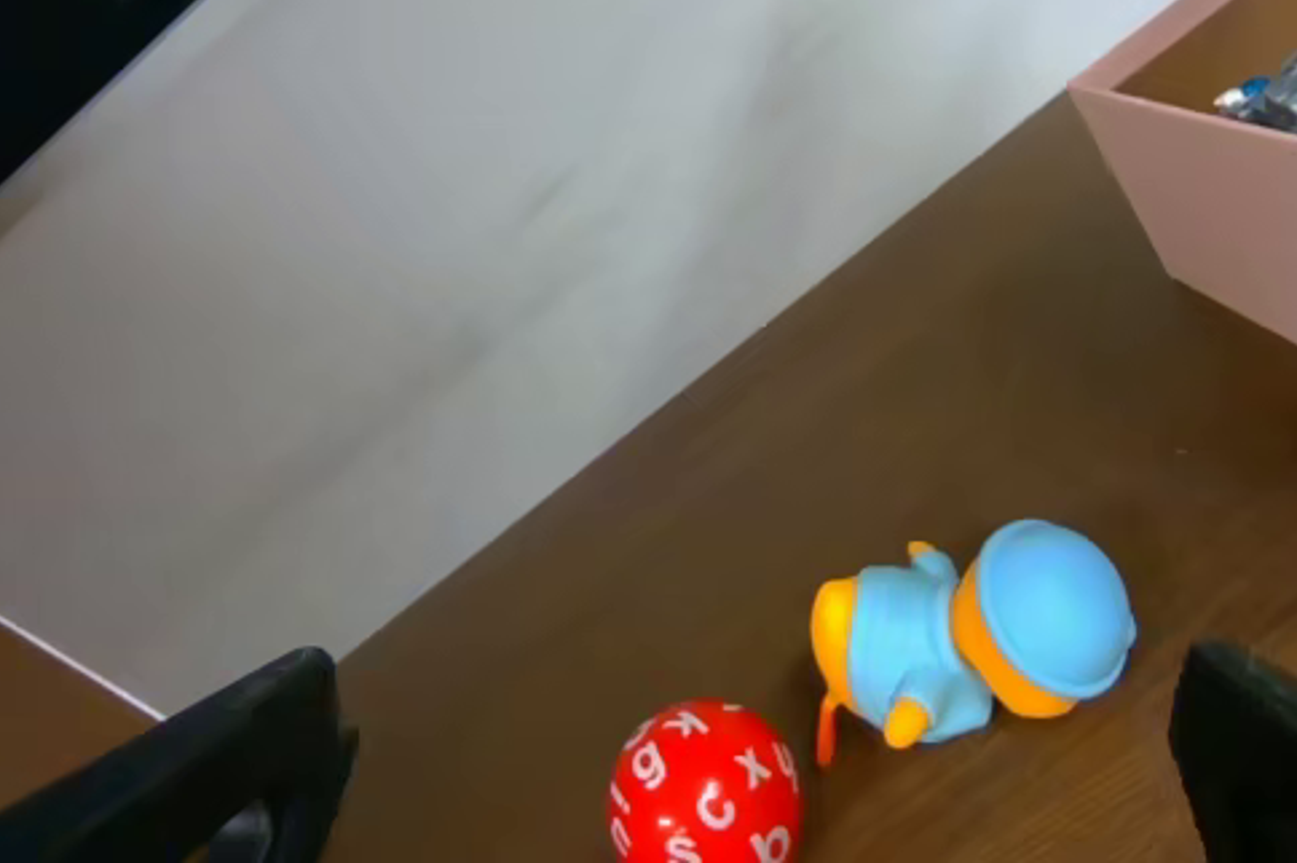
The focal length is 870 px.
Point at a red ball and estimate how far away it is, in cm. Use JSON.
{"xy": [703, 781], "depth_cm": 26.5}
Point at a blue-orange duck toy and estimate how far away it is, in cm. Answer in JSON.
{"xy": [936, 639], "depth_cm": 27.7}
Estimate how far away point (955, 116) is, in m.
0.602
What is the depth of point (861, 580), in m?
0.300
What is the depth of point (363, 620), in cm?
68.4
